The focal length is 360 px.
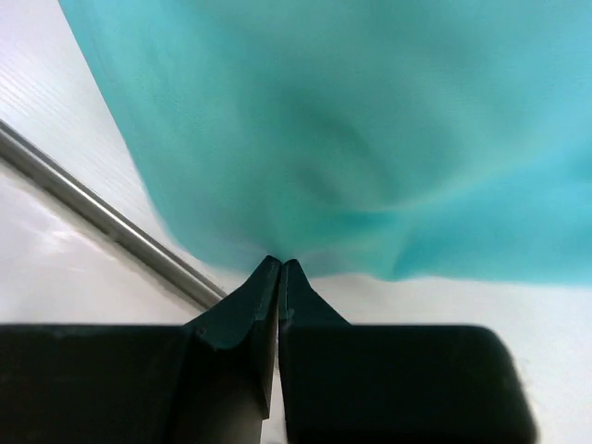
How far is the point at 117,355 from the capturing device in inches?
1.28

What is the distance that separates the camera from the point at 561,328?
0.202 meters

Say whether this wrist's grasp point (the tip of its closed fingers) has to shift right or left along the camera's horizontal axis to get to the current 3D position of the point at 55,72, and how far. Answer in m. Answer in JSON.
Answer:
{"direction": "left", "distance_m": 0.117}

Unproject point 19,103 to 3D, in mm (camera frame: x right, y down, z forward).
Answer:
(-154, -69, 200)

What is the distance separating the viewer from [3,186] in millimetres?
241

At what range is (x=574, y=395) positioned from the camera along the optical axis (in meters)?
0.229

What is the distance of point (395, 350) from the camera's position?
0.109ft

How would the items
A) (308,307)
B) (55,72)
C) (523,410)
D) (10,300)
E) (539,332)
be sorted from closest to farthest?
1. (523,410)
2. (308,307)
3. (55,72)
4. (539,332)
5. (10,300)

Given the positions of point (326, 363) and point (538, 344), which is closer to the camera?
point (326, 363)

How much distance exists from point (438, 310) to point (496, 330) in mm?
37

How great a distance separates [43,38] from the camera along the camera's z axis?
0.566 ft

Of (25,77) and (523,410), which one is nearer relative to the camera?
(523,410)

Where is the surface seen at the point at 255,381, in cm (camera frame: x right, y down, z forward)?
(-0.9, 3.4, 8.1)

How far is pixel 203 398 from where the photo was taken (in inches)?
1.94

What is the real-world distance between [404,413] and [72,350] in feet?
0.098

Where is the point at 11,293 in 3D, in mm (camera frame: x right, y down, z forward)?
(-234, 54, 294)

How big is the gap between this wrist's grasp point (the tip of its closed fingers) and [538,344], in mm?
173

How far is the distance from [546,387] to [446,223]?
0.152 meters

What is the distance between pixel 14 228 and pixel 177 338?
0.294m

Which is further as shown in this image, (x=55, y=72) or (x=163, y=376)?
(x=55, y=72)

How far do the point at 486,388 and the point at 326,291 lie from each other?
197 millimetres

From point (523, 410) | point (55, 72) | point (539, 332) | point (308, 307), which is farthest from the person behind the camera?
point (539, 332)

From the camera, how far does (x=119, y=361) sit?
3.2cm

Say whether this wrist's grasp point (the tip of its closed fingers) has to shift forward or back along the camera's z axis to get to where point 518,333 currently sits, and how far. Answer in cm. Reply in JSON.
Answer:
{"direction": "forward", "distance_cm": 6.3}

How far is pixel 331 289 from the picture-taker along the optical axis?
0.737 feet

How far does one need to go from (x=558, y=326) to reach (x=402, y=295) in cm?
8.7

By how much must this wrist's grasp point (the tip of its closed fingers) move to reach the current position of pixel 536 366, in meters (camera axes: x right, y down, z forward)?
(0.157, 0.071, 0.075)
